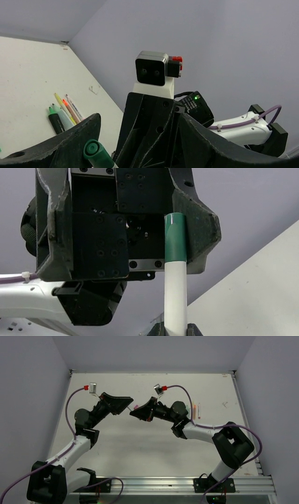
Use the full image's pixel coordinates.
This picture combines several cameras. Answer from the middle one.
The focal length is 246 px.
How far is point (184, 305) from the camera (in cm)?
13.3
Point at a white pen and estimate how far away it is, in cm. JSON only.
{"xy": [175, 297], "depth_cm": 13.3}
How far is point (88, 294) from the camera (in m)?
0.276
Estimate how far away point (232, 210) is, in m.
0.599
